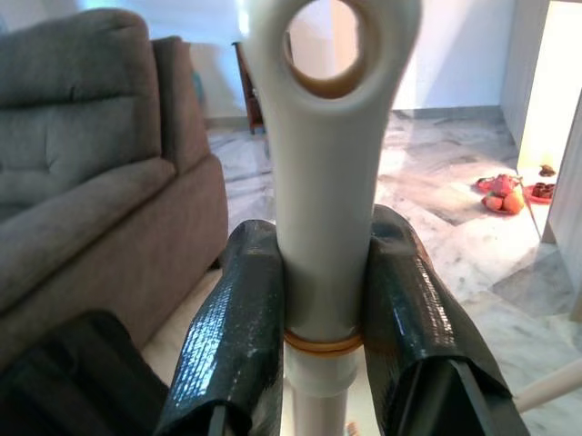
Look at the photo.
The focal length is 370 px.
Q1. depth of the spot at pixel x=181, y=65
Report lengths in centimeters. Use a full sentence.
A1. In this image, the depth of the spot at pixel x=181, y=65 is roughly 106.3 centimeters.

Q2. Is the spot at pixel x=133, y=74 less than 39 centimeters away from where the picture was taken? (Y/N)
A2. N

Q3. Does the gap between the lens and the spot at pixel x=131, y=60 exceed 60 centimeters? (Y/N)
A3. Y

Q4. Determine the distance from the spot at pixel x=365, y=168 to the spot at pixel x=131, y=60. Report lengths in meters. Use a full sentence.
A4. The vector from the spot at pixel x=365, y=168 to the spot at pixel x=131, y=60 has a length of 1.028 meters.

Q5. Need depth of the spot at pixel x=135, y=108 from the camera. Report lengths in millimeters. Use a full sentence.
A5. Measured from the camera, the spot at pixel x=135, y=108 is 952 millimeters away.

